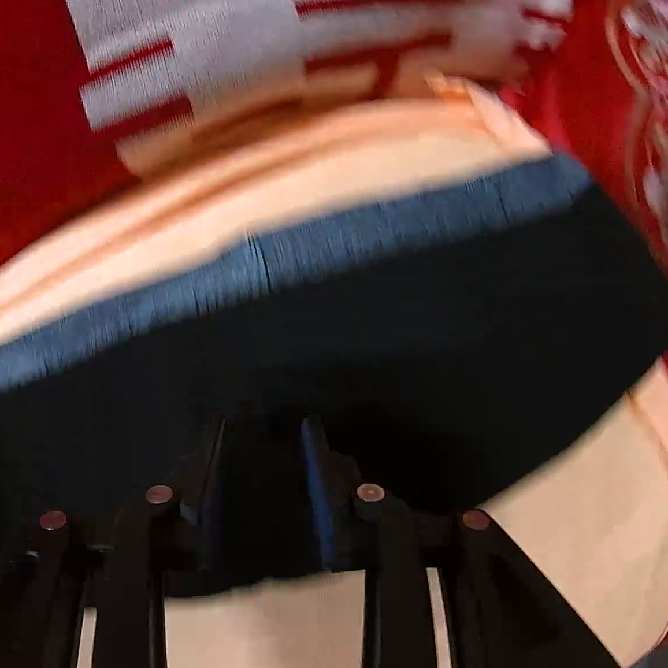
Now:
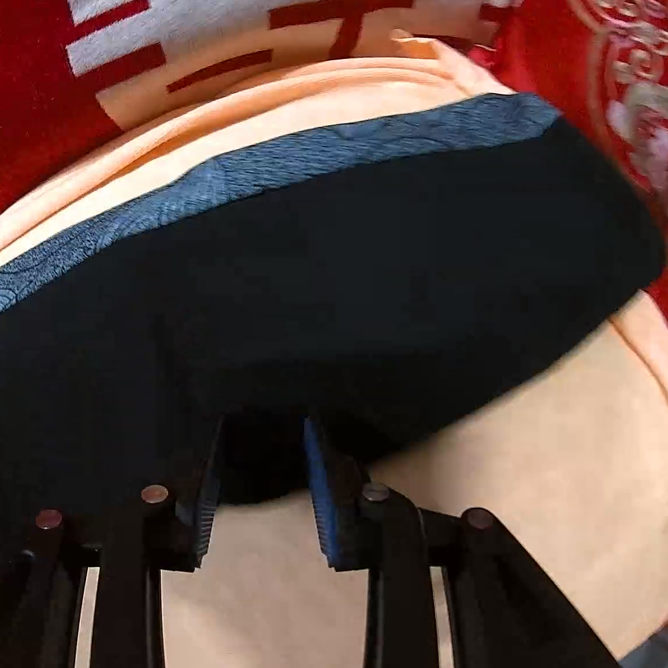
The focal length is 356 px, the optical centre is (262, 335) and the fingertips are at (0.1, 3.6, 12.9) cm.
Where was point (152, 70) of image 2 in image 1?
[177, 121]
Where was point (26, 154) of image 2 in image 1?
[39, 205]
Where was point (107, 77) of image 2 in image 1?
[127, 127]
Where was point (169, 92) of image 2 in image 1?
[192, 140]
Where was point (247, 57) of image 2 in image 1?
[277, 105]
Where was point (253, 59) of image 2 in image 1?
[283, 106]
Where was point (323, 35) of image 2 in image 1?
[357, 81]
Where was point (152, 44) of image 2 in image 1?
[178, 95]
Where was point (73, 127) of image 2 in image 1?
[89, 177]
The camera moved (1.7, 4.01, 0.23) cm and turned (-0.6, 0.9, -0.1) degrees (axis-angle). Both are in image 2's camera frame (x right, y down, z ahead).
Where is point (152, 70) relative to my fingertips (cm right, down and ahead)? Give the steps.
In image 1: (177, 121)
Lens distortion: too large to triangulate
Estimated depth: about 16.7 cm
Right of the camera: about -6.8 cm
Down from the camera: about -16.3 cm
From the fingertips = (right, down, depth) - fingertips = (-6.8, -16.3, 16.7) - (0.1, 3.6, 12.9) = (-6.9, -19.9, 3.8) cm
Is that point where the fingertips would close? no
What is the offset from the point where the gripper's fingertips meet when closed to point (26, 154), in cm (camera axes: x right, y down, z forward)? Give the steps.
In image 1: (39, 205)
Lens distortion: too large to triangulate
Estimated depth: about 19.2 cm
Right of the camera: about -17.2 cm
Down from the camera: about -13.2 cm
From the fingertips = (right, down, depth) - fingertips = (-17.2, -13.2, 19.2) - (0.1, 3.6, 12.9) = (-17.3, -16.8, 6.3) cm
Is that point where the fingertips would close? no
